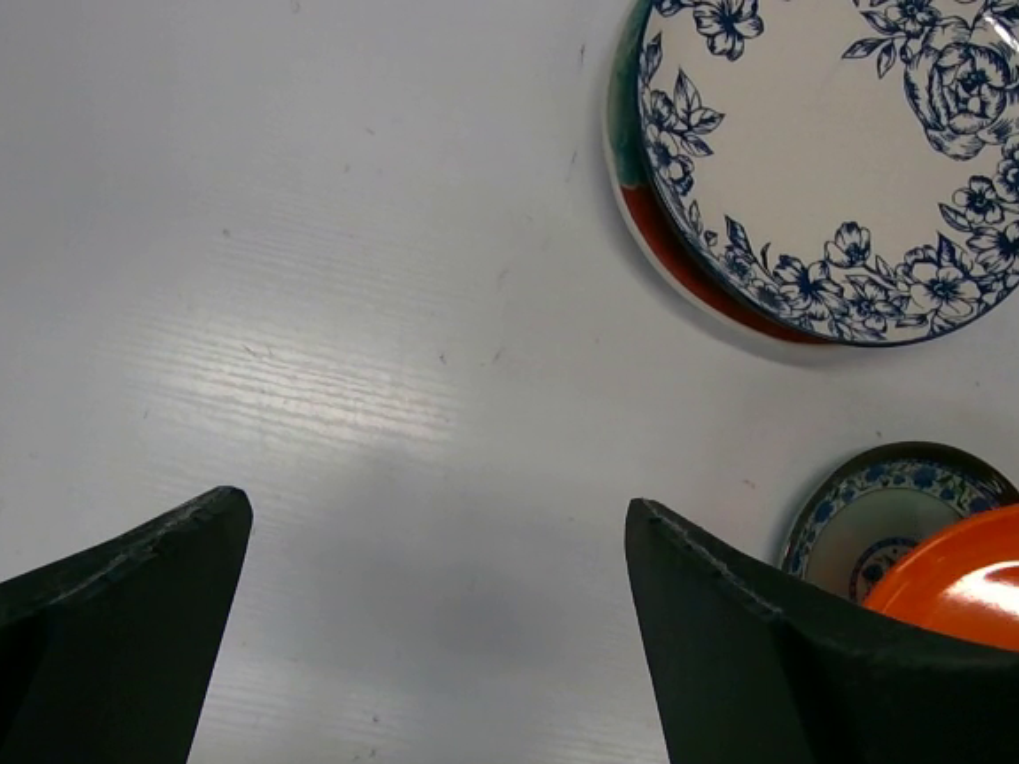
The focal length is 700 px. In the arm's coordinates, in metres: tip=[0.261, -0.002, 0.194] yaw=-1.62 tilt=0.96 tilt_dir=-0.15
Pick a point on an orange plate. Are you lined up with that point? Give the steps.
Orange plate: pixel (959, 585)
Going straight down, the gripper lands at: (396, 494)
Gap right in the picture ≈ 0.255 m
Gap up in the picture ≈ -0.041 m
Picture right, in the arm's axes = (cos(yaw), sin(yaw)) = (cos(-1.62), sin(-1.62)) = (-0.049, -0.999)
Picture up, in the arm's axes = (-sin(yaw), cos(yaw)) = (0.999, -0.049)
Move = gap right × picture right + gap up × picture up = 0.255 × (-0.049, -0.999) + (-0.041) × (0.999, -0.049) = (-0.053, -0.253) m
Target = tip + move = (0.261, -0.002) + (-0.053, -0.253) = (0.208, -0.255) m
Length of the move = √((-0.053)² + (-0.253)²) = 0.258 m
Lined up (within 0.02 m)? 0.258 ≥ 0.02, so no
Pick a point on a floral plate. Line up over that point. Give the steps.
Floral plate: pixel (837, 142)
Going straight down, the gripper lands at: (396, 494)
Gap right in the picture ≈ 0.204 m
Gap up in the picture ≈ 0.166 m
Picture right, in the arm's axes = (cos(yaw), sin(yaw)) = (cos(-1.62), sin(-1.62)) = (-0.049, -0.999)
Picture up, in the arm's axes = (-sin(yaw), cos(yaw)) = (0.999, -0.049)
Move = gap right × picture right + gap up × picture up = 0.204 × (-0.049, -0.999) + 0.166 × (0.999, -0.049) = (0.156, -0.212) m
Target = tip + move = (0.261, -0.002) + (0.156, -0.212) = (0.417, -0.214) m
Length of the move = √(0.156² + (-0.212)²) = 0.263 m
Lined up to begin with (within 0.02 m)? 0.263 ≥ 0.02, so no
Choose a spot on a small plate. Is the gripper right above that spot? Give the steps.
Small plate: pixel (895, 495)
Going straight down, the gripper lands at: (396, 494)
Gap right in the picture ≈ 0.256 m
Gap up in the picture ≈ 0.000 m
Picture right, in the arm's axes = (cos(yaw), sin(yaw)) = (cos(-1.62), sin(-1.62)) = (-0.049, -0.999)
Picture up, in the arm's axes = (-sin(yaw), cos(yaw)) = (0.999, -0.049)
Move = gap right × picture right + gap up × picture up = 0.256 × (-0.049, -0.999) + 0.000 × (0.999, -0.049) = (-0.013, -0.256) m
Target = tip + move = (0.261, -0.002) + (-0.013, -0.256) = (0.248, -0.258) m
Length of the move = √((-0.013)² + (-0.256)²) = 0.256 m
Lined up (within 0.02 m)? 0.256 ≥ 0.02, so no
